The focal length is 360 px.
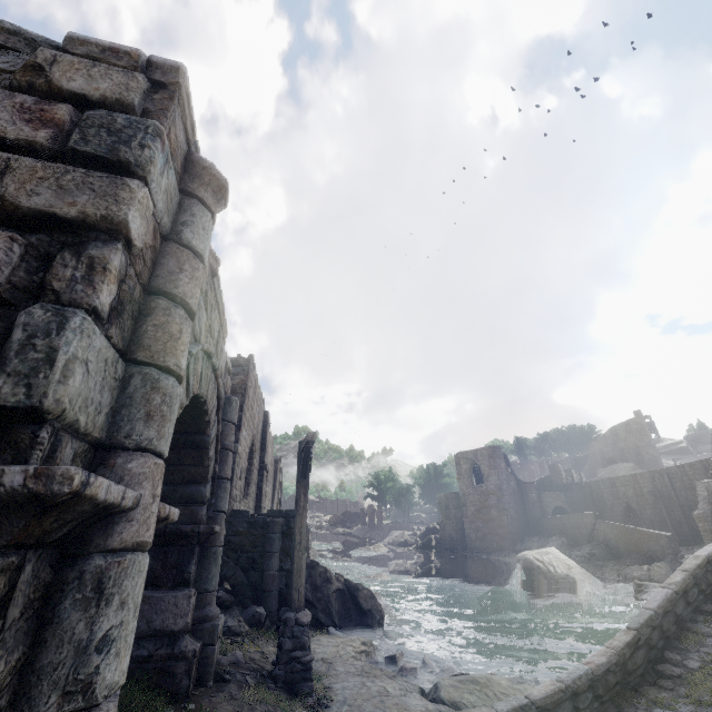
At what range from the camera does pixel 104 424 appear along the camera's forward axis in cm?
235

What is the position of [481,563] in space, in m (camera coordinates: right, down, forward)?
(13.00, 21.55, 36.97)

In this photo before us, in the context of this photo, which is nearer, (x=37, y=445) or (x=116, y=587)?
(x=37, y=445)

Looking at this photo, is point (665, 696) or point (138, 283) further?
point (665, 696)

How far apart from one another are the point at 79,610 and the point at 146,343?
1.70m

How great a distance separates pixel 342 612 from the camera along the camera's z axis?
14.3m

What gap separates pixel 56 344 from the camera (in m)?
1.93

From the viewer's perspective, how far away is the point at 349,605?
14.5 metres

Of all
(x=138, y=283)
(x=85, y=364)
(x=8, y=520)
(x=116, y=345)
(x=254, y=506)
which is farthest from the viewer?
(x=254, y=506)

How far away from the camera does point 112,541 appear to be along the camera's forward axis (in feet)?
7.27

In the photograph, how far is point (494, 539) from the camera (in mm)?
40000

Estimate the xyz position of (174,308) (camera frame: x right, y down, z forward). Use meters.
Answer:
(-1.55, -0.40, 3.04)

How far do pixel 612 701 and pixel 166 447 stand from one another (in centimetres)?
961

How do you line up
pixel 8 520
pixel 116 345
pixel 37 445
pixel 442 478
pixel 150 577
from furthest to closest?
pixel 442 478
pixel 150 577
pixel 116 345
pixel 37 445
pixel 8 520

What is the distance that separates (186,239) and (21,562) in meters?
2.66

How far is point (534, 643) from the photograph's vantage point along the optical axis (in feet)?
58.1

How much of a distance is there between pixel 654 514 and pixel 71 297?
4933cm

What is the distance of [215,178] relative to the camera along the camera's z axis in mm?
3883

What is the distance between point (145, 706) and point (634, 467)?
7942 centimetres

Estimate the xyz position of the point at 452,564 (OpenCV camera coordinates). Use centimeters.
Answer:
(1055, 2287, 3903)

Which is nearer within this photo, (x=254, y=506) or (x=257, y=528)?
(x=257, y=528)

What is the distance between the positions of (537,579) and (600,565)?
8893 millimetres

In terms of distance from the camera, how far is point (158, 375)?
2.76m
